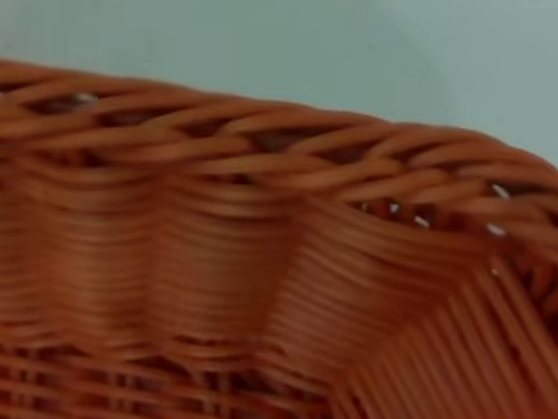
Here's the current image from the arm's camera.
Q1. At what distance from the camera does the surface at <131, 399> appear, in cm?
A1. about 24.6 centimeters

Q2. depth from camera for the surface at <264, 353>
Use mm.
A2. about 243 millimeters

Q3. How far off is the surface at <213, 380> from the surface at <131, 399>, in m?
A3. about 0.020 meters

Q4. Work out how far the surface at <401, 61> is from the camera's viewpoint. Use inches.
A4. about 10.8 inches

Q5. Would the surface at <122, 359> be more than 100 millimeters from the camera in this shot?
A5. yep

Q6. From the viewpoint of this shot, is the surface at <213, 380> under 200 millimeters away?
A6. nope

